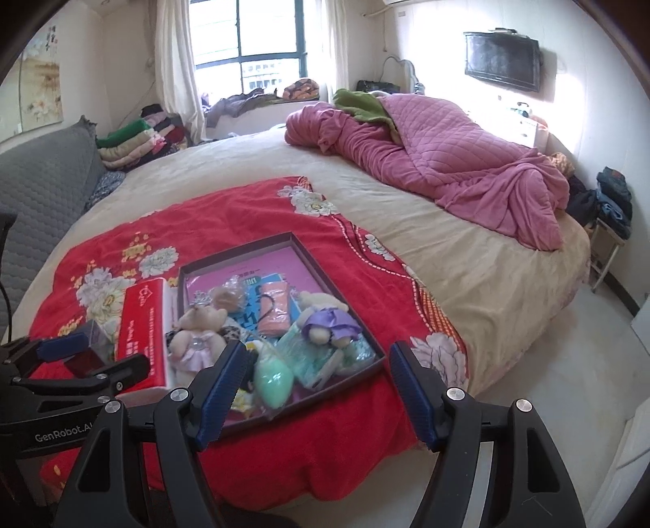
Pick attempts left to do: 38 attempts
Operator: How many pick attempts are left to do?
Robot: There are 38 attempts left to do.
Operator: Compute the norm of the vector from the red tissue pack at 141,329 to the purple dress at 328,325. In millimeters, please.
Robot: approximately 222 mm
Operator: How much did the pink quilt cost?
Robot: I can't tell the quilt's price from the photo.
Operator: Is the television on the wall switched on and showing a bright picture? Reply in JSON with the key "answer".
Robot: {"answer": "no"}
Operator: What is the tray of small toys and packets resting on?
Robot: the red floral cloth
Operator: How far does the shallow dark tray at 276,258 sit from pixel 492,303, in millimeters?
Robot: approximately 390 mm
